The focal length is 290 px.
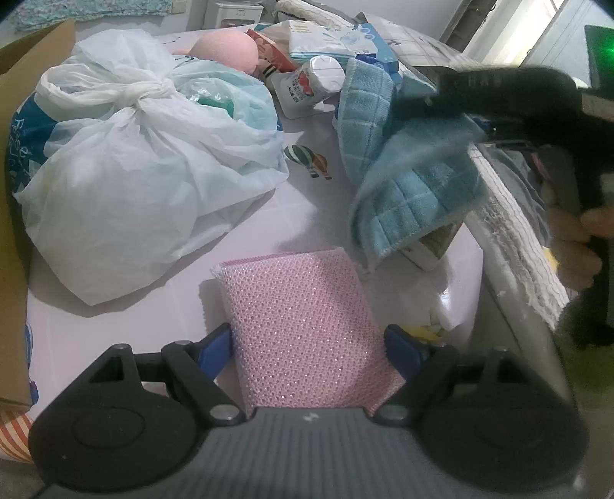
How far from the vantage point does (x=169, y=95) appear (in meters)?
0.13

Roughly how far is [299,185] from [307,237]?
5.5 cm

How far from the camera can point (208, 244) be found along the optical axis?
0.624ft

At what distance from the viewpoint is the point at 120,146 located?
0.11m

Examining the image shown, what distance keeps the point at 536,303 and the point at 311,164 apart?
0.909ft

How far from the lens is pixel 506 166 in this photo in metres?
0.37

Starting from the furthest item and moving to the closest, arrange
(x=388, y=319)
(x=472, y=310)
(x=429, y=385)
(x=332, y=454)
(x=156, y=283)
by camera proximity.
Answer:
(x=472, y=310)
(x=388, y=319)
(x=156, y=283)
(x=429, y=385)
(x=332, y=454)

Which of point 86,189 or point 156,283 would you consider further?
point 156,283

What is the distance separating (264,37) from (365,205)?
28.4 centimetres

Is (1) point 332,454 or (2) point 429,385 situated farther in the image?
(2) point 429,385

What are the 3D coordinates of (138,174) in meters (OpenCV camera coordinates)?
(-0.085, -0.044, 0.120)

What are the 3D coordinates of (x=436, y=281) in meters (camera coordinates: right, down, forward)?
(0.110, 0.016, 0.232)

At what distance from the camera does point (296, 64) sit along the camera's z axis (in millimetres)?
261

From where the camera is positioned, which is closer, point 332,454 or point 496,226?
point 332,454

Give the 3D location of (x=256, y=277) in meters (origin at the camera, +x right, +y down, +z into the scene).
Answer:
(-0.027, 0.008, 0.146)

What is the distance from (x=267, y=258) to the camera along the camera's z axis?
157 mm

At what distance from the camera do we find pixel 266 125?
7.36 inches

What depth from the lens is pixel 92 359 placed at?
0.422 ft

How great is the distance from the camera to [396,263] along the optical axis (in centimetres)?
22.7

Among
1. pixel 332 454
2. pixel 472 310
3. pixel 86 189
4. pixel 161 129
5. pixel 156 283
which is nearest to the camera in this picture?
pixel 332 454

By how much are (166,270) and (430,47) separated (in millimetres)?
651

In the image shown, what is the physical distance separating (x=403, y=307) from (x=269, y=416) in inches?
6.62

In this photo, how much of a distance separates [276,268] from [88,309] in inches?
5.02
